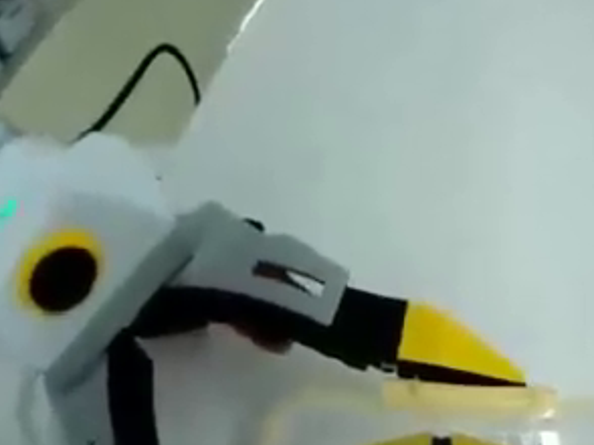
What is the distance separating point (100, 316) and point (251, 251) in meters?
0.056

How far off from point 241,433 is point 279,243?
104 millimetres

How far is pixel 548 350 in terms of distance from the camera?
0.179m

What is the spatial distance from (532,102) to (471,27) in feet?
0.311

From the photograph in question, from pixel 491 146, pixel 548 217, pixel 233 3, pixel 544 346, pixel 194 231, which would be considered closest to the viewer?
pixel 194 231

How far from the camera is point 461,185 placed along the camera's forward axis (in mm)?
233

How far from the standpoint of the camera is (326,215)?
0.774 feet

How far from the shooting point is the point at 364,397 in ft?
0.610

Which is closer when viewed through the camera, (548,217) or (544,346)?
(544,346)

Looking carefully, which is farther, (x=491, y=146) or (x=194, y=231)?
(x=491, y=146)

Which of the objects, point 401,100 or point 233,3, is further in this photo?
point 233,3

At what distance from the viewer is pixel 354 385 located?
19.0cm

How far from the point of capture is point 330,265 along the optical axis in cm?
14.0

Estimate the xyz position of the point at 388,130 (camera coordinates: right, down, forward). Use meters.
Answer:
(0.056, -0.058, 0.260)

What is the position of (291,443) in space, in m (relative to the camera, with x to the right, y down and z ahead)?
(-0.008, 0.102, 0.181)

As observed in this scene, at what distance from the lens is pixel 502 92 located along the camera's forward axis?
26.7 centimetres

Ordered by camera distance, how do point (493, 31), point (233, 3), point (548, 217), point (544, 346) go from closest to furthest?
point (544, 346) → point (548, 217) → point (493, 31) → point (233, 3)

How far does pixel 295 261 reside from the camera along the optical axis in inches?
5.52

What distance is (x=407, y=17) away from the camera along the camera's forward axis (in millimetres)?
321

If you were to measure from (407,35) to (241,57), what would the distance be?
0.130 m

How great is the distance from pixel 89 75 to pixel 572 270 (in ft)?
5.803

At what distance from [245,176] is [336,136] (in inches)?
2.41

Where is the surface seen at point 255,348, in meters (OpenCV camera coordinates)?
(-0.023, 0.061, 0.206)
